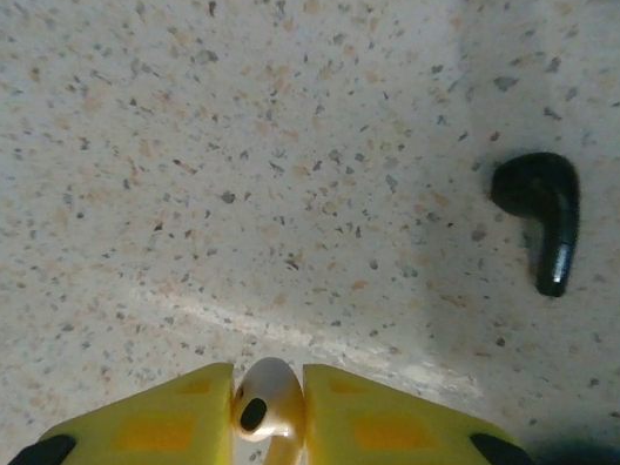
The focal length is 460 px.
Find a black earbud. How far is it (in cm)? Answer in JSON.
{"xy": [536, 187], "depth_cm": 9.4}
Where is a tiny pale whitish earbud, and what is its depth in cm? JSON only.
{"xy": [267, 404], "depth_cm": 8.1}
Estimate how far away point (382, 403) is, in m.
0.07
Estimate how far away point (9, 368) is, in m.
0.16
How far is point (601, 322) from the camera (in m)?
0.10
